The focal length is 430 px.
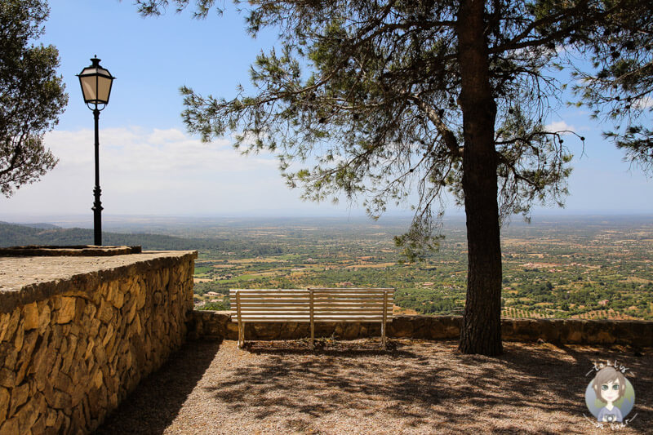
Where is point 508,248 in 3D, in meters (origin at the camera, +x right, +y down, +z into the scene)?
(11.30, 1.92, 26.50)

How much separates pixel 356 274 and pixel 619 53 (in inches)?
505

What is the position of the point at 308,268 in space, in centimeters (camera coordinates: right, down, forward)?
(-91, 263, 2225)

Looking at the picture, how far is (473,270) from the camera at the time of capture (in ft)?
16.6

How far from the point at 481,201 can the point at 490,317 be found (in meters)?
1.37

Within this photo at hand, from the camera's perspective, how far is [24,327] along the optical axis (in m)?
2.19

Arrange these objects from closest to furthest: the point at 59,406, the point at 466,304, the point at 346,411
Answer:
the point at 59,406 < the point at 346,411 < the point at 466,304

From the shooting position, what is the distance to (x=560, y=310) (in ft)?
26.7

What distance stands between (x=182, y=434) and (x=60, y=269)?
4.63 ft

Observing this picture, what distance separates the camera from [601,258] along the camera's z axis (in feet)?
65.3

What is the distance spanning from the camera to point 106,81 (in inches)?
224

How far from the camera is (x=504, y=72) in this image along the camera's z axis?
19.4ft

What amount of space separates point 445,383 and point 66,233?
15916 mm

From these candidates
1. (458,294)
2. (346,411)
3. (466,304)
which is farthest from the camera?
(458,294)

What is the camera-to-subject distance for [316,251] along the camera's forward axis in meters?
31.5

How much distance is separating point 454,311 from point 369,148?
3.61 meters

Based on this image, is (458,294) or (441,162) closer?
(441,162)

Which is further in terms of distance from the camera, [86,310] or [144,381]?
[144,381]

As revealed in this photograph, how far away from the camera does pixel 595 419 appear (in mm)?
2959

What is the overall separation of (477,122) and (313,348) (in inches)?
130

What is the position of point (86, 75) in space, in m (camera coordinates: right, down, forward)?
(-3.13, -1.86, 5.59)

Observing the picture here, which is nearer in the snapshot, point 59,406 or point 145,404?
point 59,406

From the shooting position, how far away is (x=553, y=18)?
4.89m
